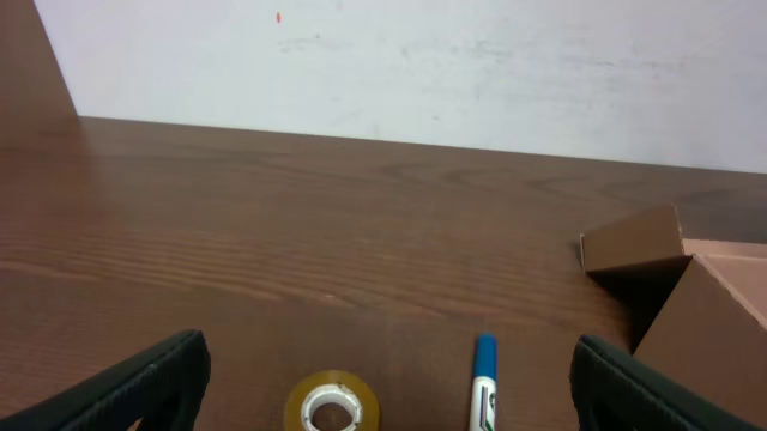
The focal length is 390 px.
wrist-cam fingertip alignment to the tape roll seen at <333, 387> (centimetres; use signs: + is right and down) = [-3, +13]
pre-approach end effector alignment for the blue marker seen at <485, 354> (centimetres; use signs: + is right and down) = [+7, +13]
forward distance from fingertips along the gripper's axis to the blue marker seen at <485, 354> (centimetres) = 13
